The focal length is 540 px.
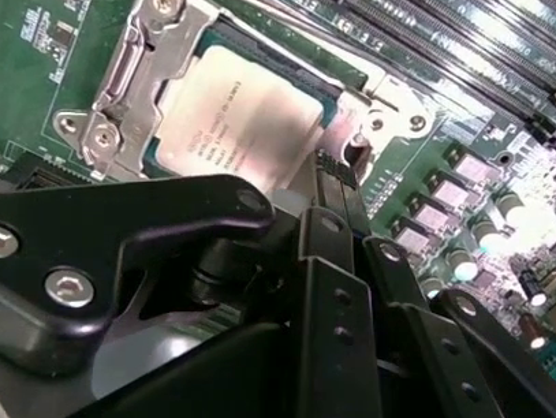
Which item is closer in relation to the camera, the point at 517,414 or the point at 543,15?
the point at 517,414

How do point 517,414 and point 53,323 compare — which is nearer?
point 53,323

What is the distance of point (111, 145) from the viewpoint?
0.168 meters

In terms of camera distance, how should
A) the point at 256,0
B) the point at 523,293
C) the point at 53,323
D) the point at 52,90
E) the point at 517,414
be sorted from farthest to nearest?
the point at 523,293, the point at 52,90, the point at 256,0, the point at 517,414, the point at 53,323

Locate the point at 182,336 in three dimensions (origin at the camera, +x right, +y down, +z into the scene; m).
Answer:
(-0.039, 0.052, 0.220)

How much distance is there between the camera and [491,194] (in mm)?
179

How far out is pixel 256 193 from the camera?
0.387ft

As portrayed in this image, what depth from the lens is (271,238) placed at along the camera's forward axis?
0.377 feet

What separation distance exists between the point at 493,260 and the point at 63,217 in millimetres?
156

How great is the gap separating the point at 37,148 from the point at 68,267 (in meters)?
0.116

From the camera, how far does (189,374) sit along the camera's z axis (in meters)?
0.073

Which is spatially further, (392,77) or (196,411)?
(392,77)

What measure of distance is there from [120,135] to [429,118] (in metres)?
0.095

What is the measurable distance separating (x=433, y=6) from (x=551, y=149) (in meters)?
0.053

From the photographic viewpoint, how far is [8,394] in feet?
0.218

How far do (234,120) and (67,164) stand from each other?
2.40 inches

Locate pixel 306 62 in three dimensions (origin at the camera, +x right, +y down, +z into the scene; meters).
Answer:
(0.008, -0.042, 0.156)

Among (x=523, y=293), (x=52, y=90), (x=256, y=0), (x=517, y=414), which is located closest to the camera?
(x=517, y=414)

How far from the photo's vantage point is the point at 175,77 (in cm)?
15.5

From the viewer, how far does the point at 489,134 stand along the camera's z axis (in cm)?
16.8

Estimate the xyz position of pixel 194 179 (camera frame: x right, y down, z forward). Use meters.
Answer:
(-0.017, -0.006, 0.110)

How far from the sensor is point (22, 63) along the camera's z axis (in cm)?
16.2

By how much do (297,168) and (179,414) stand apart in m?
0.110
